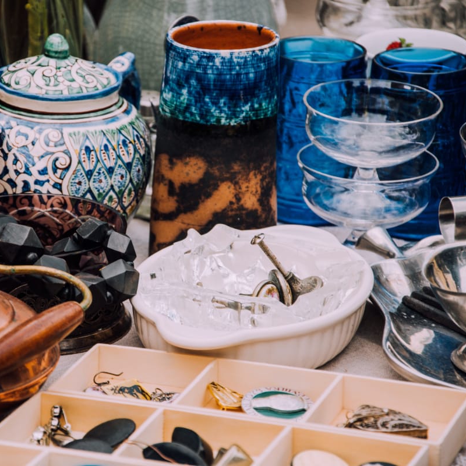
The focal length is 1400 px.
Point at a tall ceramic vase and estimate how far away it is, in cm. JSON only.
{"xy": [216, 130], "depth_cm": 116.7}
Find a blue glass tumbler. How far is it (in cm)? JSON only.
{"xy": [448, 122], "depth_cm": 124.0}
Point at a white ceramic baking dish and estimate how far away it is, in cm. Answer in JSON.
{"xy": [275, 338], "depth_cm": 102.2}
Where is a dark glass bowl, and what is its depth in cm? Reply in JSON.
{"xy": [48, 231], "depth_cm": 115.6}
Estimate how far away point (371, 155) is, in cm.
117.8
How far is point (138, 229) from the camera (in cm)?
132.5
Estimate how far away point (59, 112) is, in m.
1.18
